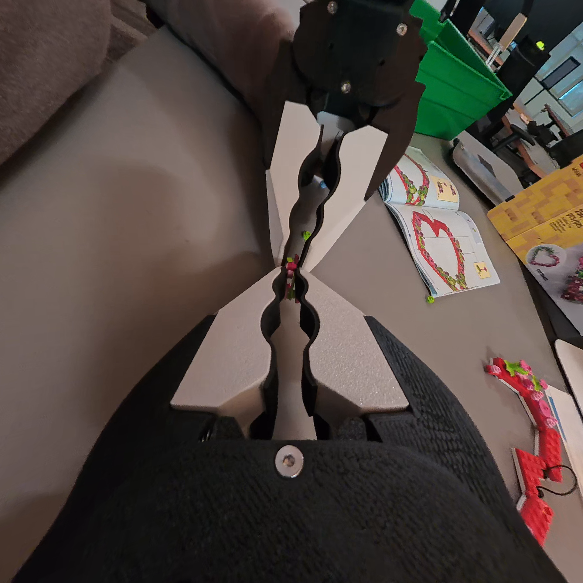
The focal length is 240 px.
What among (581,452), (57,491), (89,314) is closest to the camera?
(57,491)

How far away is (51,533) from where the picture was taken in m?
0.044

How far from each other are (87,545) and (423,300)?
26.8 centimetres

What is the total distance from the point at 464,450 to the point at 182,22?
14.58 inches

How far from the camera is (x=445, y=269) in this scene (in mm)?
289

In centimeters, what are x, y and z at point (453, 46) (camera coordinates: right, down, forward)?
(31.4, -47.5, 47.4)

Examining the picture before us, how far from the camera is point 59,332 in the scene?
0.373 ft

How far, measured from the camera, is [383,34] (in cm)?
13.7

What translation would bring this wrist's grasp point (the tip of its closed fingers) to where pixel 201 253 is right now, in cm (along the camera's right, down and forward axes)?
(-5.9, -1.1, 0.8)

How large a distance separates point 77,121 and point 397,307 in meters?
0.277

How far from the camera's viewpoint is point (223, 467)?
0.049 meters

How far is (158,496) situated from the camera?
1.79 inches

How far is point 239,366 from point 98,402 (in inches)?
3.25

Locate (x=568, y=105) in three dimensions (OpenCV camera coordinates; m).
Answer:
(5.301, -3.552, 4.680)

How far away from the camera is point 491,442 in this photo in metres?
0.208

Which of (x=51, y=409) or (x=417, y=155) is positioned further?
(x=417, y=155)

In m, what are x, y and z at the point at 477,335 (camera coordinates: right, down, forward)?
(0.202, 0.047, 0.265)

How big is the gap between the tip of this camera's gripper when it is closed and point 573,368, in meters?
0.426

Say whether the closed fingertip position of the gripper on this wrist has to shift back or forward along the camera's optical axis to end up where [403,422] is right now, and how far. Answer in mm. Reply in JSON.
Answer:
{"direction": "back", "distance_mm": 93}

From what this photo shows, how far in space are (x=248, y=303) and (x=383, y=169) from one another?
11.8 centimetres

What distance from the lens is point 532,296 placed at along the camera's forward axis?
37.3 centimetres

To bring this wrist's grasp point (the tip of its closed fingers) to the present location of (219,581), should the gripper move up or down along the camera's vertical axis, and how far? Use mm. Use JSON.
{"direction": "down", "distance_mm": 57}

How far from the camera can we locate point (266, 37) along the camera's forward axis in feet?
0.674

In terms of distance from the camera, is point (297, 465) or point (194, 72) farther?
point (194, 72)

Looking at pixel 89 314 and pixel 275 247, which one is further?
pixel 275 247

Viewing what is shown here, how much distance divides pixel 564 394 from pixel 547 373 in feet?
0.093

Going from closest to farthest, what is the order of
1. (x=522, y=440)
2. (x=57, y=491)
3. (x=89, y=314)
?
(x=57, y=491) < (x=89, y=314) < (x=522, y=440)
